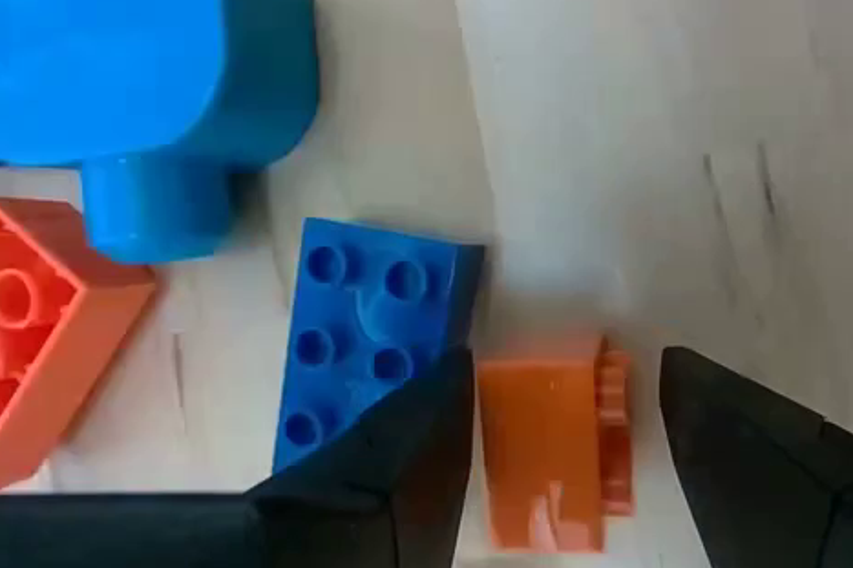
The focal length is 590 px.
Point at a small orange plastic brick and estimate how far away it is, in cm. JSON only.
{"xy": [556, 420], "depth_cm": 9.7}
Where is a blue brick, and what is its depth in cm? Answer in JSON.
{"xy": [386, 285], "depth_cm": 11.0}
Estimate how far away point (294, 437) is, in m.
0.115
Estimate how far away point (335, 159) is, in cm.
13.4
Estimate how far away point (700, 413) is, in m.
0.088
